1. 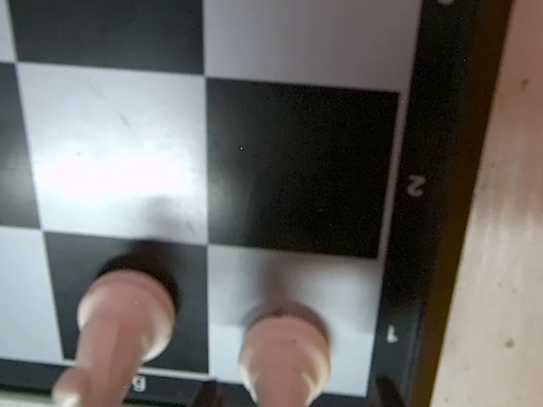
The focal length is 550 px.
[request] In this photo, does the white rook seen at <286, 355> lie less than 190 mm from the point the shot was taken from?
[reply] Yep.
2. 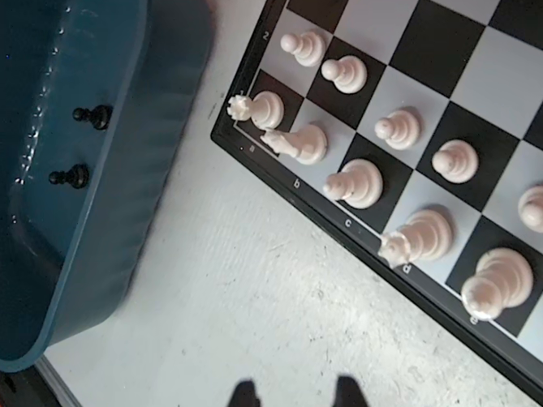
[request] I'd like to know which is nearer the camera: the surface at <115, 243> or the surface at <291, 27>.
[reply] It's the surface at <291, 27>.
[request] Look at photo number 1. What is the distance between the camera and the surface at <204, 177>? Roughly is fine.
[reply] Approximately 97 mm.
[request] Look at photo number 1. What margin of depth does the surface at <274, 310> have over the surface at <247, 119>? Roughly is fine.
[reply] That's about 21 mm.
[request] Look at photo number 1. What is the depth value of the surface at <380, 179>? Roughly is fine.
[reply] Around 94 mm.
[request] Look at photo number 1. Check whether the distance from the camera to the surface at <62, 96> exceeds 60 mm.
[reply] Yep.
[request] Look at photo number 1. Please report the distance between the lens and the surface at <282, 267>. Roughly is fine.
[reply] Somewhere near 106 mm.
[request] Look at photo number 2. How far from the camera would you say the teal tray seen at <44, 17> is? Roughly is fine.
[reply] That's 378 mm.
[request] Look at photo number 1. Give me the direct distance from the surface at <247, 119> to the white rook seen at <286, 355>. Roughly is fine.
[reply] Straight line: 42 mm.
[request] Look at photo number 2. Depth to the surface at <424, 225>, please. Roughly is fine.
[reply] About 221 mm from the camera.
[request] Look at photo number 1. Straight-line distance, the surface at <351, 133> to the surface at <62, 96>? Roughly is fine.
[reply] I'd say 49 mm.
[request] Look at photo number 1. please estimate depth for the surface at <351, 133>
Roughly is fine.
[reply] Roughly 90 mm.
